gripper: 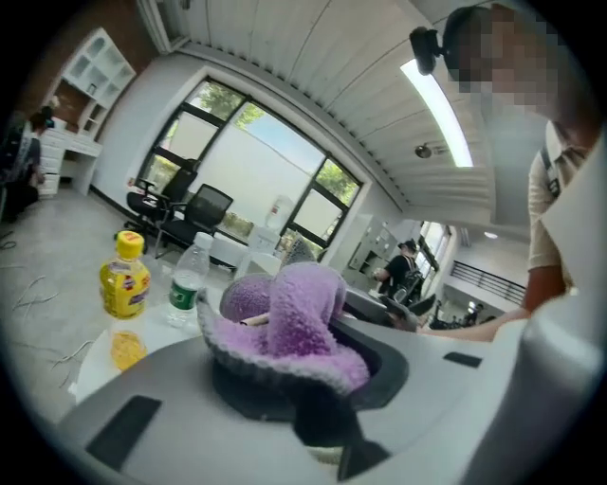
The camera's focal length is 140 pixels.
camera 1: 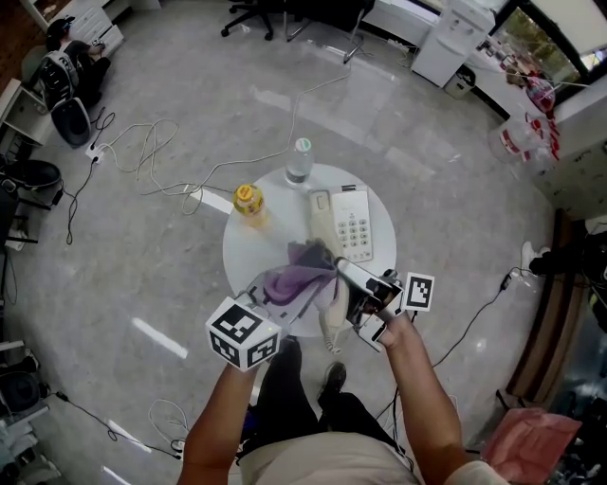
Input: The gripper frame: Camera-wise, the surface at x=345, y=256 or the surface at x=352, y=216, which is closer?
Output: The surface at x=345, y=256.
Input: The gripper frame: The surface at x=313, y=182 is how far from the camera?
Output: 2.44 m.
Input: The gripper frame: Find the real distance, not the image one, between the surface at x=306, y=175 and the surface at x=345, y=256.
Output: 1.58 m.
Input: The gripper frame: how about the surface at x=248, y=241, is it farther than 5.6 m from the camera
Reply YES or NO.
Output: NO.
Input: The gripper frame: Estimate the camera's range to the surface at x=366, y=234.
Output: 2.18 m.
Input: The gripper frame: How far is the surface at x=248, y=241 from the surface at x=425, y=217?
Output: 3.57 m.
